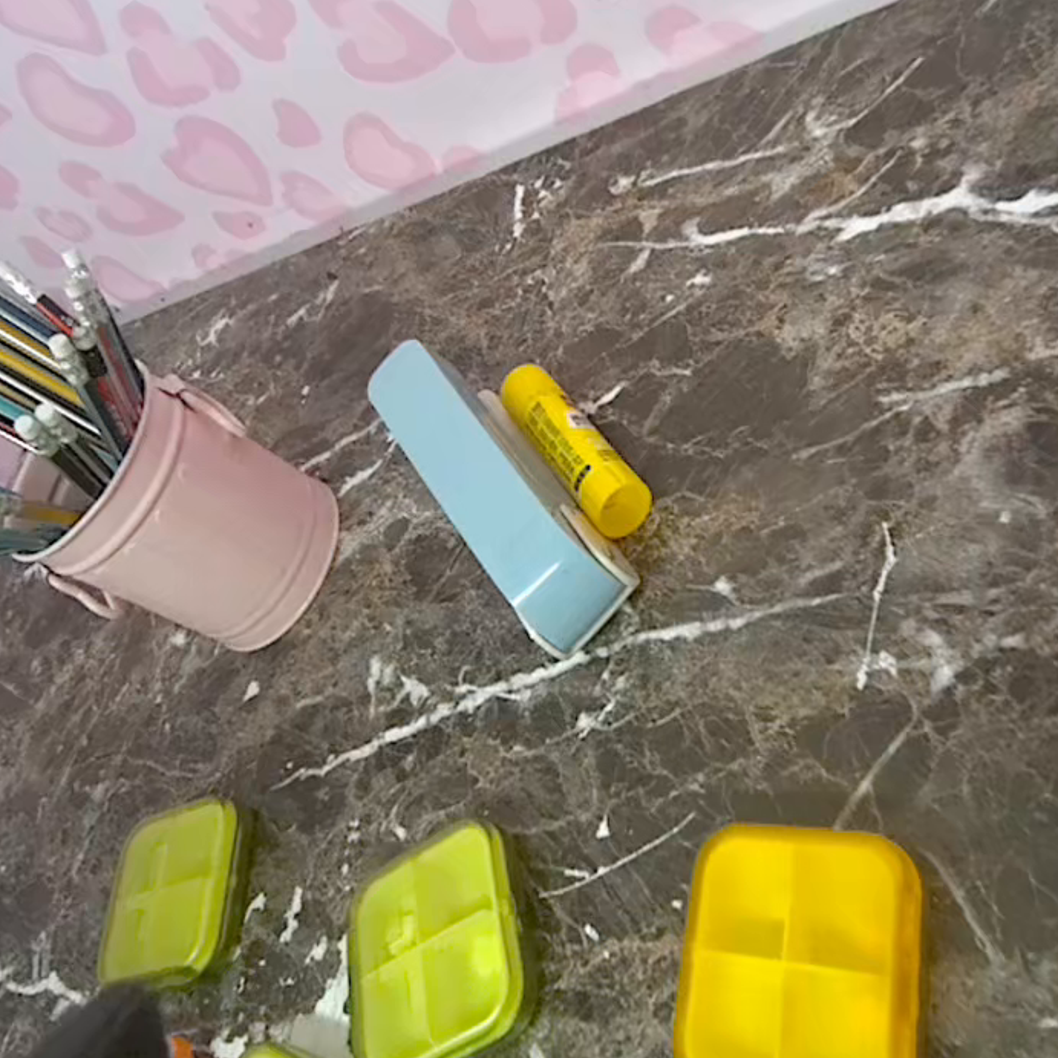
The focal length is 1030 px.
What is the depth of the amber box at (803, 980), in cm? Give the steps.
Real size ≈ 7.1 cm
Edge pixels: (679, 971), (922, 990)
Size in pixels = √((922 - 679)² + (990 - 971)²) = 244 px
Depth = focal length × real size / size in pixels = 1030 × 7.1 / 244 = 30.0 cm
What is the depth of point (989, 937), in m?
0.285
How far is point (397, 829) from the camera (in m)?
0.417
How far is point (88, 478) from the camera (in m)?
0.421
